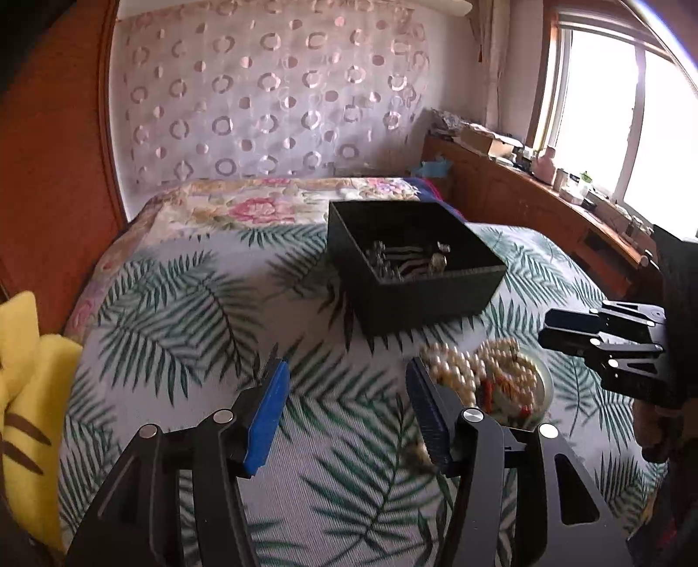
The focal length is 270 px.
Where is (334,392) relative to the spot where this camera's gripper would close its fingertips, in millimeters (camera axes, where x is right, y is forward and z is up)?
(-9, 38, -28)

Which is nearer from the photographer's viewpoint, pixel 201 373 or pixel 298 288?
pixel 201 373

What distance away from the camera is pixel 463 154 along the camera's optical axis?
1.571 metres

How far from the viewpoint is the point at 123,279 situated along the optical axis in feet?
0.730

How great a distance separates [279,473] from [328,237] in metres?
0.216

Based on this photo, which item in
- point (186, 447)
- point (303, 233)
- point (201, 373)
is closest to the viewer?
point (186, 447)

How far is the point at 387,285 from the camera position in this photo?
16.8 cm

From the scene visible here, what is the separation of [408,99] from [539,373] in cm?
217.6

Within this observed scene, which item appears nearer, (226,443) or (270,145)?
(226,443)

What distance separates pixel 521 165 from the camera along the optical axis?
1376 mm

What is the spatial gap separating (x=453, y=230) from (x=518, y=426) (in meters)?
0.198

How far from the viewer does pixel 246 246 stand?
0.281 meters

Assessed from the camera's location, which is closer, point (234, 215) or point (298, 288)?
point (298, 288)

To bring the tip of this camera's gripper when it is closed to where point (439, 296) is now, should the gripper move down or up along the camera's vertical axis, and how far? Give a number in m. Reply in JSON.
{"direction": "up", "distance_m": 0.035}

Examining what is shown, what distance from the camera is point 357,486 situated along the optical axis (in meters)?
0.124

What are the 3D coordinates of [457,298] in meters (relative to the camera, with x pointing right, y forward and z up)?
(0.088, 0.203, -0.001)

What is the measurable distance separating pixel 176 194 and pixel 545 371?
1343mm

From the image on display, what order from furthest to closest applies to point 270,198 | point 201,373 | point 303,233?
point 270,198 > point 303,233 > point 201,373

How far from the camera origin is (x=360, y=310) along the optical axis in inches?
8.17

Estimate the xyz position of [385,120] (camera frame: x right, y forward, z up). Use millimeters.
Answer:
(283, 1719, 1348)

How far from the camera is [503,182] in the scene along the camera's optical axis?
1.316 meters

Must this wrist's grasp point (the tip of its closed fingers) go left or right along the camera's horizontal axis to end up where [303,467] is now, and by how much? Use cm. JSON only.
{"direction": "left", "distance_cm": 2.5}

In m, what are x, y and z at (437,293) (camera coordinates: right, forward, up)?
(0.065, 0.189, 0.002)

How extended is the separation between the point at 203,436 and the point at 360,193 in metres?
1.248

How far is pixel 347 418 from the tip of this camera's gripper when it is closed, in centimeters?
4.9

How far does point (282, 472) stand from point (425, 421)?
0.094 m

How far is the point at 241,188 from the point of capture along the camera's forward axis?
3.692ft
